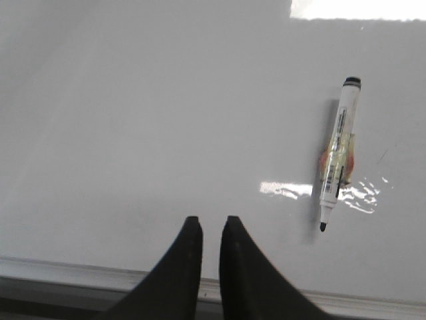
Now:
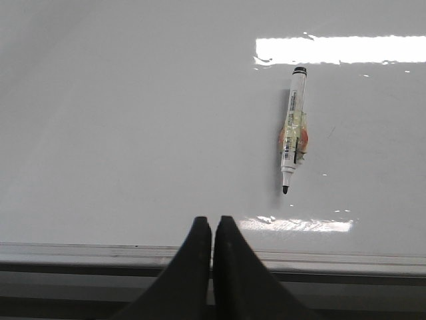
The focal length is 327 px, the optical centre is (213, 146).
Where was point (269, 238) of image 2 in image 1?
[299, 276]
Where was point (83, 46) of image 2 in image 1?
[99, 35]
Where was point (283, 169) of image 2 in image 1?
[323, 203]
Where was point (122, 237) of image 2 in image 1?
[138, 261]
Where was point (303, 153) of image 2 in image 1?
[347, 183]
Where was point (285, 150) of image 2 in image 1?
[327, 181]
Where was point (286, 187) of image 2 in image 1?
[324, 224]
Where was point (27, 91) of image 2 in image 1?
[38, 88]
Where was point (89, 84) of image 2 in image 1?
[105, 83]
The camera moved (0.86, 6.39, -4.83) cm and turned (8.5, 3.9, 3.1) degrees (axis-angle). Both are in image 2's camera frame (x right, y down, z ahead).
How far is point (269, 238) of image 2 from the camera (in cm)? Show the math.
In image 1: (299, 276)
Lens distortion: small
With the camera's turn undone = (299, 276) rotated by (-8.5, -3.9, -3.1) degrees = (289, 329)
Shift in y = 329 - 238 = 91 px
Pixels from centre = 329 - 146 = 183 px
Depth = (focal length * move down - pixels from centre * move ahead) / shift = (327 * 6.39 - 183 * (-4.83)) / 91 = (2089.53 - (-883.89)) / 91 = 2973.42 / 91 = 32.7 cm
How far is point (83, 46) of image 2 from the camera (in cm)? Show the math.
In image 1: (99, 35)
Lens distortion: small
With the camera's turn undone = (99, 35) rotated by (-8.5, -3.9, -3.1) degrees = (74, 91)
Shift in y = 91 - 46 = 45 px
Pixels from centre = 91 - 146 = -55 px
Depth = (focal length * move down - pixels from centre * move ahead) / shift = (327 * 6.39 - (-55) * (-4.83)) / 45 = (2089.53 - 265.65) / 45 = 1823.88 / 45 = 40.5 cm
